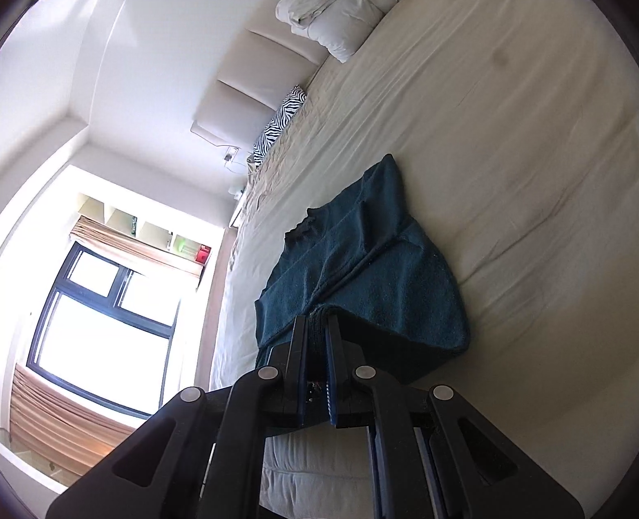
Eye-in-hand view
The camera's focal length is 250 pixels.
Prompt: So how far is the surface at (217, 91) from the surface at (483, 122), in inches? Say it as you would aloud.
Response: seventy-one inches

Prompt: which is nearer, the surface at (342, 239) or the surface at (179, 280)
Response: the surface at (342, 239)

Prompt: How much distance separates the camera from the surface at (468, 273), in inches? Say it as you would aloud.
Response: eight inches

Prompt: Camera-to-surface at (483, 122) range, in inches? Say it as you would aloud.
Response: nine inches

Prompt: Work out how far the surface at (165, 360) is from the camera's viewpoint. (Unit: inches) Say it as you would aloud.
Response: seventy-nine inches

Prompt: Please report the distance between the lens and the surface at (362, 243). (Unit: inches) Say it as you would aloud.
Response: thirteen inches

